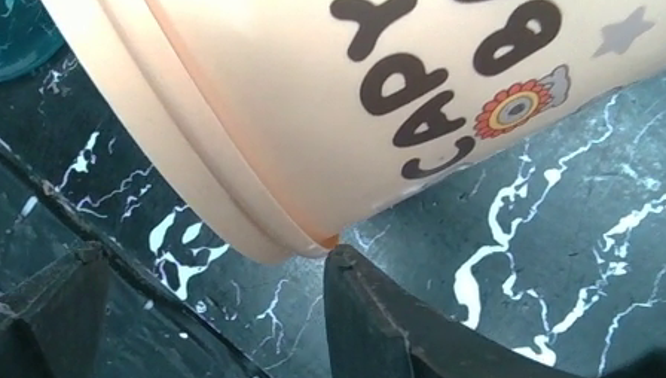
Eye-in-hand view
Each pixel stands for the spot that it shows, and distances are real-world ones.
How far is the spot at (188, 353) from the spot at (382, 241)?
Close to 13.0cm.
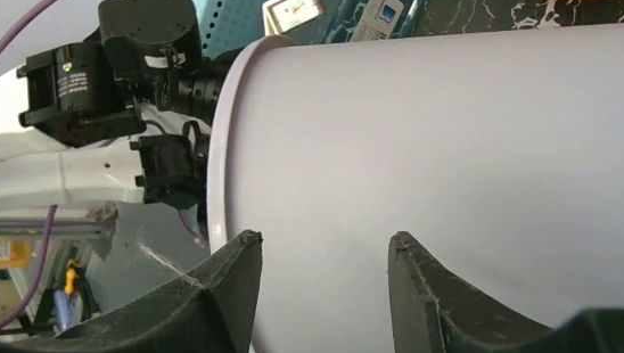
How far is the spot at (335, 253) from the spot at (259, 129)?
Close to 7.5cm.
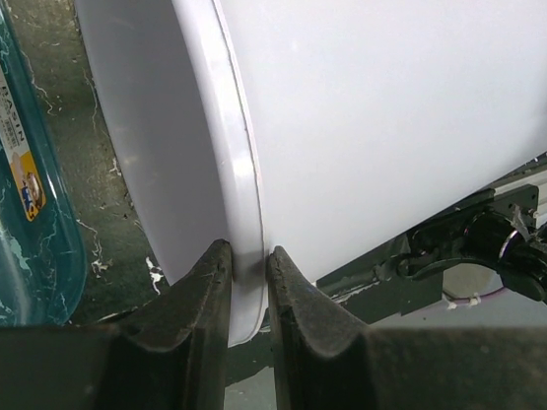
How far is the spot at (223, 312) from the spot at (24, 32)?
Close to 28.9cm.
